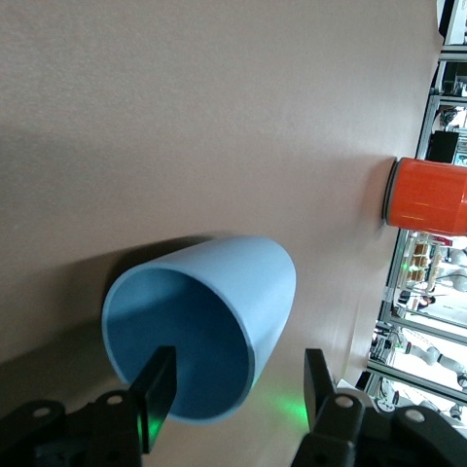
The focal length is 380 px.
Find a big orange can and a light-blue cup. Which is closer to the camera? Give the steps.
Big orange can: pixel (432, 197), depth ≈ 89.1 cm
Light-blue cup: pixel (198, 310), depth ≈ 21.7 cm
Comparison: 21.7 < 89.1
Closer to the camera: light-blue cup
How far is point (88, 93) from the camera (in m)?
0.147
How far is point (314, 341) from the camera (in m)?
0.594
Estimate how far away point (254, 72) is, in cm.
25.6
